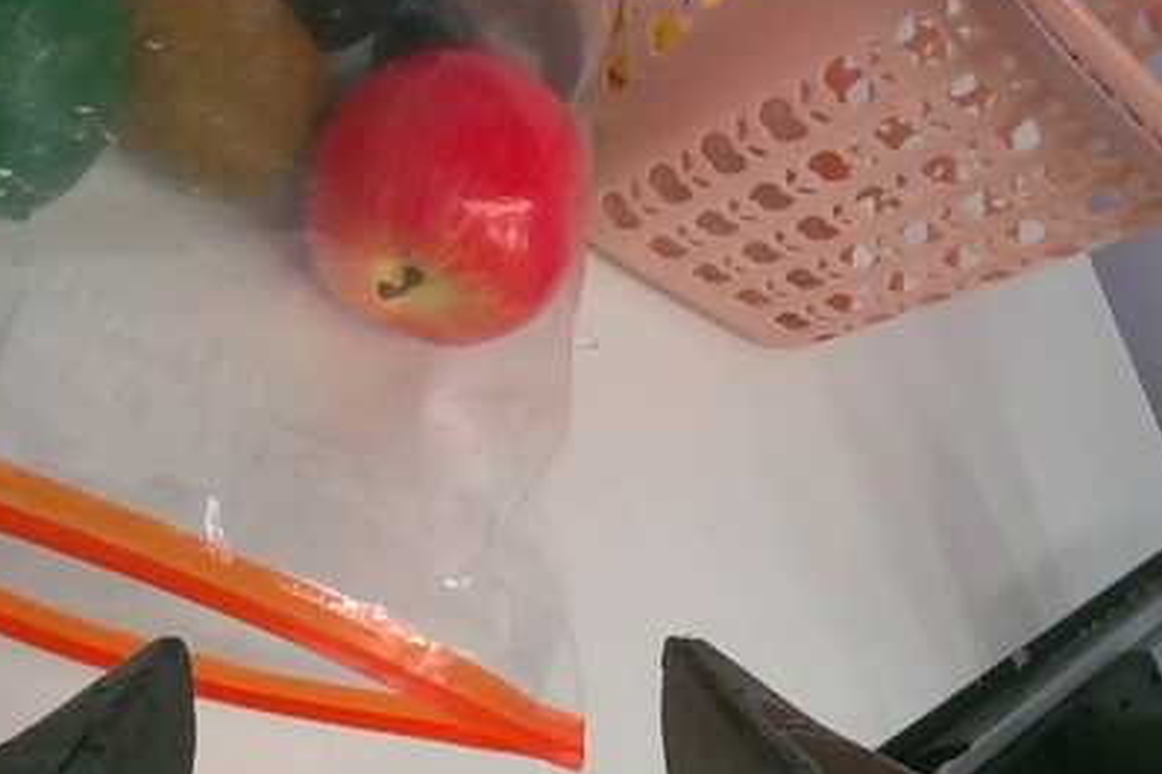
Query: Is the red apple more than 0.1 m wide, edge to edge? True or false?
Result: false
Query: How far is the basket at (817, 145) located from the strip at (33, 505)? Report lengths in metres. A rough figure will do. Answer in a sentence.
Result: Going straight from the basket to the strip covers 0.25 m.
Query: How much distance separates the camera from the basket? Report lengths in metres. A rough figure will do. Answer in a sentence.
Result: The basket appears at a camera distance of 0.33 m.
